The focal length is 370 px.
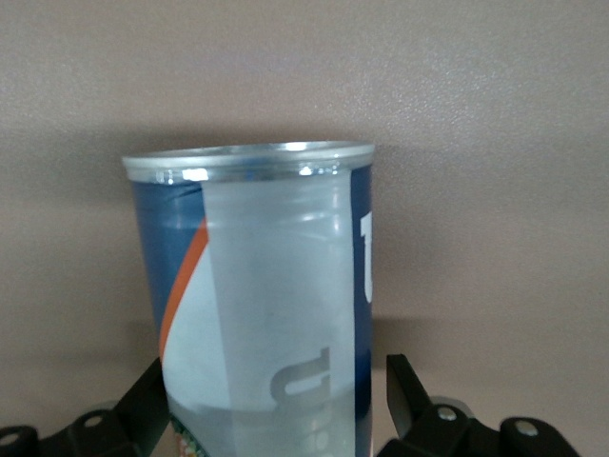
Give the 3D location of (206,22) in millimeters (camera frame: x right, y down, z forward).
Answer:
(-38, -78, 137)

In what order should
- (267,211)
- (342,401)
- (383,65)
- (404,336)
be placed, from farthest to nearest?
1. (404,336)
2. (383,65)
3. (342,401)
4. (267,211)

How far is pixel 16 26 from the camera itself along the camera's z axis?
0.140m

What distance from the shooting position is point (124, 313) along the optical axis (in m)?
0.169

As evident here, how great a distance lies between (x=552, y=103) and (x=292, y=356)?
0.444 ft

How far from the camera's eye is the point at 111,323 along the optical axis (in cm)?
17.0

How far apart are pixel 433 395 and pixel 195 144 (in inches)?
6.17

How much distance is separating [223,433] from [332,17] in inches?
5.73

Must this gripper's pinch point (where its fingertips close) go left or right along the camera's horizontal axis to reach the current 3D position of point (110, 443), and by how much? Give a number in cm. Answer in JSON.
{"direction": "left", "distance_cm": 3.9}

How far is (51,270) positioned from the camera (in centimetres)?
16.5

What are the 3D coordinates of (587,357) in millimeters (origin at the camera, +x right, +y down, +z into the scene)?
(129, 58, 167)

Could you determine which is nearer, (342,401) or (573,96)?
(342,401)

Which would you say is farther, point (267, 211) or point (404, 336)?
point (404, 336)

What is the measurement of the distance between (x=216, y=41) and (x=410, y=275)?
12.3 cm

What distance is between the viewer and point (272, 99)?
0.144 m

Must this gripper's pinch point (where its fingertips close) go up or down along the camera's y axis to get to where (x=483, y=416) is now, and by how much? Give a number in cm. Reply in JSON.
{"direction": "down", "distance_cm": 3.1}

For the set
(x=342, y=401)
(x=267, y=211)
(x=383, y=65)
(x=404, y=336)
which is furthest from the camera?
(x=404, y=336)

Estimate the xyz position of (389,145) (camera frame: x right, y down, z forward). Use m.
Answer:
(0.033, -0.034, 0.147)

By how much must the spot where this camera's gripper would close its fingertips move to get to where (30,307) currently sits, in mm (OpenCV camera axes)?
(-117, -23, 6)

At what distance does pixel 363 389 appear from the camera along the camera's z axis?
0.124 metres

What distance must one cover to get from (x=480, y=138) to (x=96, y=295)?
0.586 ft

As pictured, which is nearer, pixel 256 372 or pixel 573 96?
pixel 256 372

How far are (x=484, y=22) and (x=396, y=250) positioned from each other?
0.093 meters

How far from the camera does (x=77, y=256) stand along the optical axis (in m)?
0.163

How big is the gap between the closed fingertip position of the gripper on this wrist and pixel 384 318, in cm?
5.0

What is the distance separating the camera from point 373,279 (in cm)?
16.1

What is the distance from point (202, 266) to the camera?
9.7 centimetres
